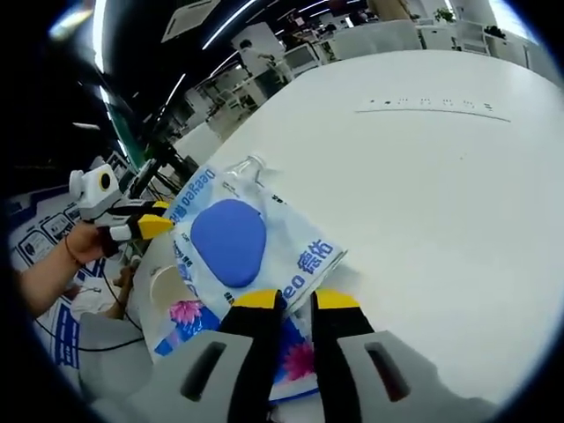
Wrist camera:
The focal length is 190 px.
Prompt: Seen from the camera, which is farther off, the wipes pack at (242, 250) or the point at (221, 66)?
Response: The point at (221, 66) is the more distant one.

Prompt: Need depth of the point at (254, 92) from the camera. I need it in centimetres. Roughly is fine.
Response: Depth: 351 cm.

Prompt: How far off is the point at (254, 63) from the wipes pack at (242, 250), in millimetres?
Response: Roughly 3718 mm in a straight line.

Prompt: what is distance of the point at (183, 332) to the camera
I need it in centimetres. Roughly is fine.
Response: Around 11 cm.

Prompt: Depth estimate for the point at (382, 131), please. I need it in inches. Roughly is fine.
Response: Around 9 in.

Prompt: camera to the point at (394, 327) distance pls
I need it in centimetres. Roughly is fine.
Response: It's about 10 cm away.

